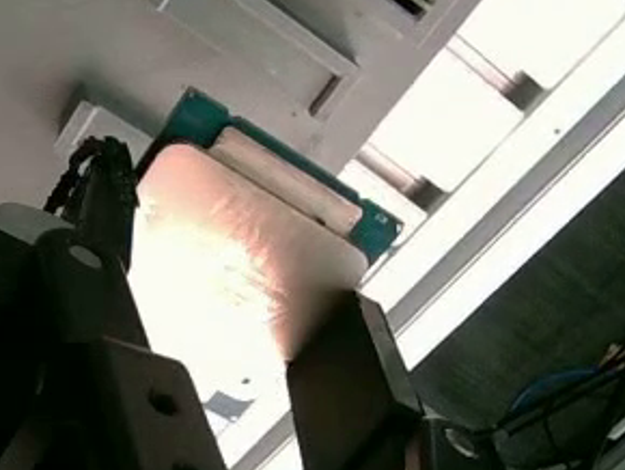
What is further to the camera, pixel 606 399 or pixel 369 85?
pixel 606 399

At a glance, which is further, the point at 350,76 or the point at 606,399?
the point at 606,399

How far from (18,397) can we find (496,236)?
0.671 ft

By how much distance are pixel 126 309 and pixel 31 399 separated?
1.6 centimetres

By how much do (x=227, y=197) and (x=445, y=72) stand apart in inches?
5.07

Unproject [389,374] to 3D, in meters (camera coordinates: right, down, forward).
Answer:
(0.012, 0.022, 0.137)

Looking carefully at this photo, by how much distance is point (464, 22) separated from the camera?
245 millimetres

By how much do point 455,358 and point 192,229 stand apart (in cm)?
124.4

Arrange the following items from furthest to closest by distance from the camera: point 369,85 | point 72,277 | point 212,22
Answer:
point 369,85 > point 212,22 > point 72,277

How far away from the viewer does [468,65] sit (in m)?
0.257

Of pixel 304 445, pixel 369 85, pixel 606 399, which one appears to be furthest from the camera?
pixel 606 399

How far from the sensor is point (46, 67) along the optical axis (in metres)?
0.233

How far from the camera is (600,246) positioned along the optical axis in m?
1.286

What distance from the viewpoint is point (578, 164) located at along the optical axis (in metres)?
0.274

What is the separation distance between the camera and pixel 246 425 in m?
0.303

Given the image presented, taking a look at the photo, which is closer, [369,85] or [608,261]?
[369,85]

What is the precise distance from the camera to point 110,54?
23.3 centimetres

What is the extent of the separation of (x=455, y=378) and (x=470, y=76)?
3.797 ft

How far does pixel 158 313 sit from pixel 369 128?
119 millimetres

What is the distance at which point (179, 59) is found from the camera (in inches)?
9.29

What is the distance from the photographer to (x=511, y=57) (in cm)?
25.7

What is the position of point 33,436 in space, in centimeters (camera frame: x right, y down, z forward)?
(-3.1, 2.3, 9.1)

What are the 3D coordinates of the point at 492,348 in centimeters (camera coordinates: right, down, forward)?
(27.0, 17.5, 135.0)
